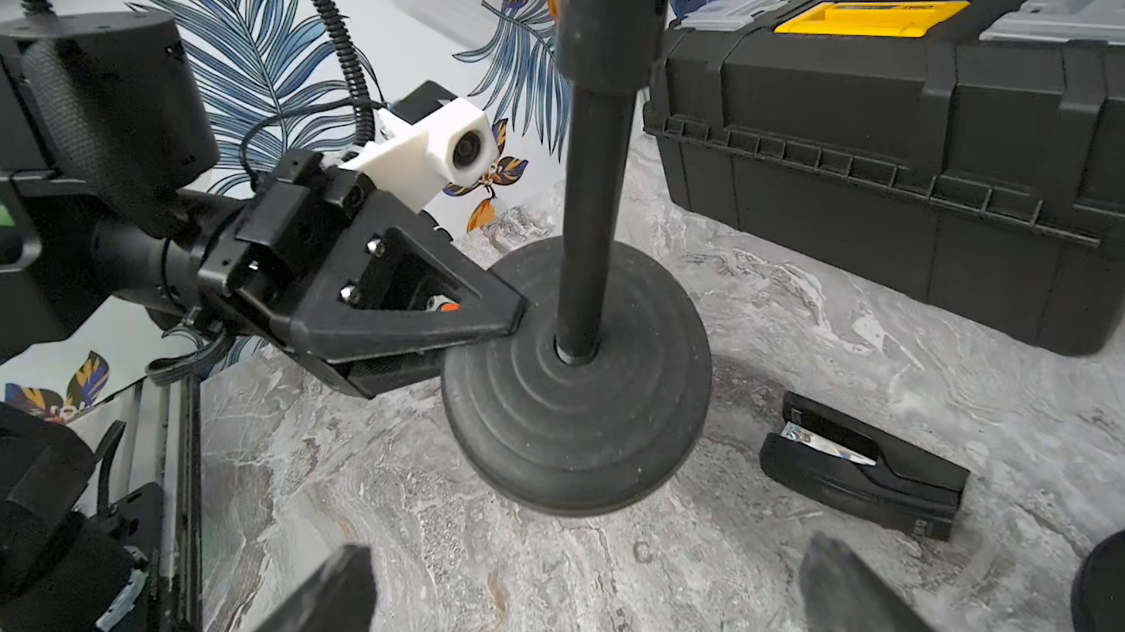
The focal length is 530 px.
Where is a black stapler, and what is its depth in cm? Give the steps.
Pixel: (865, 478)
Edges: (846, 512), (882, 430)
Apparent span = √((882 - 846)² + (512 - 430)²) = 90 px
Actual span ≈ 4.9 cm
Distance from the camera = focal length × actual span / apparent span = 530 × 4.9 / 90 = 28.9 cm
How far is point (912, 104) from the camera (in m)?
0.351
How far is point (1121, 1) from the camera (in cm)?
31.3
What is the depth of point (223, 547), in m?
0.406
